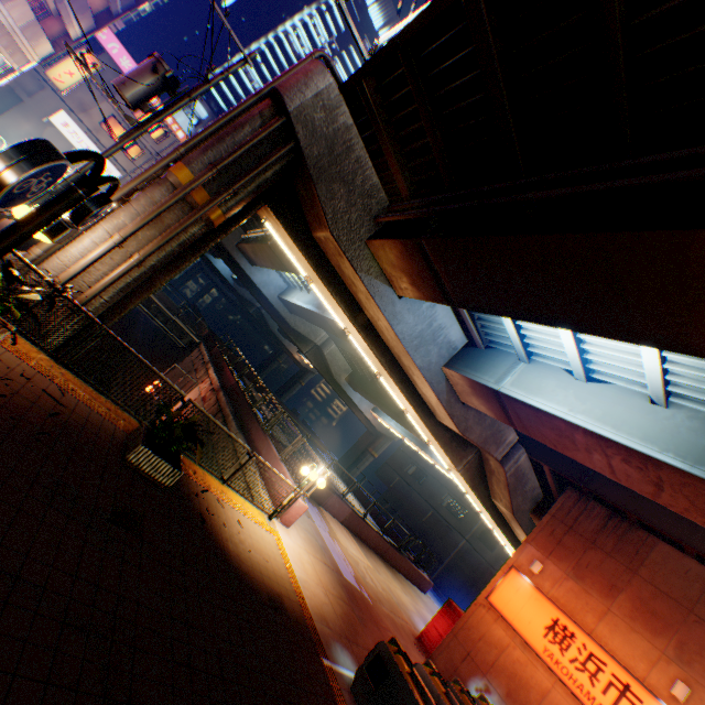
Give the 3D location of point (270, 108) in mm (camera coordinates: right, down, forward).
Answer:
(-2033, -6046, 8734)

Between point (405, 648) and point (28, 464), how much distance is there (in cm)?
1289

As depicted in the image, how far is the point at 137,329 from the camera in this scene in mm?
44719

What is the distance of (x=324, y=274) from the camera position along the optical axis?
11430mm

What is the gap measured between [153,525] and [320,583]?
6.12 meters

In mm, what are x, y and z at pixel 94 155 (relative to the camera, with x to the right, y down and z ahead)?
(-2051, -1561, 2799)

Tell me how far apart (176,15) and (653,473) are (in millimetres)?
78799

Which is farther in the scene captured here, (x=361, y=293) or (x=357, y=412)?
(x=357, y=412)

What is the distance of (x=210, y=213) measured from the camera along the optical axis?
8.71m

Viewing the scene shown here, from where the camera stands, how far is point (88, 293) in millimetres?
7824

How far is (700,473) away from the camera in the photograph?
6730 millimetres

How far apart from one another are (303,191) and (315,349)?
1058 inches

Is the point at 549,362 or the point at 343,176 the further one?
the point at 549,362

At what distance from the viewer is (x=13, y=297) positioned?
566 cm

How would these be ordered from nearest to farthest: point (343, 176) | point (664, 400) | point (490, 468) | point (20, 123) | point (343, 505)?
point (664, 400) → point (343, 176) → point (490, 468) → point (343, 505) → point (20, 123)

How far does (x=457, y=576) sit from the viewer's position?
128 ft

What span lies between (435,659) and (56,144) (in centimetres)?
4583

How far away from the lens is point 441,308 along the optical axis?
39.9 ft

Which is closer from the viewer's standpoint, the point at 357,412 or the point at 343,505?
the point at 343,505

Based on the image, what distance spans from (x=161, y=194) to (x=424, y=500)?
151 feet

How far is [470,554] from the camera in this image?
1556 inches

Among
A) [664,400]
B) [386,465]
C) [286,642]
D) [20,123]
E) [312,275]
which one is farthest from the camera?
[386,465]

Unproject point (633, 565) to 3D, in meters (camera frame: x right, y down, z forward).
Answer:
(9.64, 7.30, 12.07)
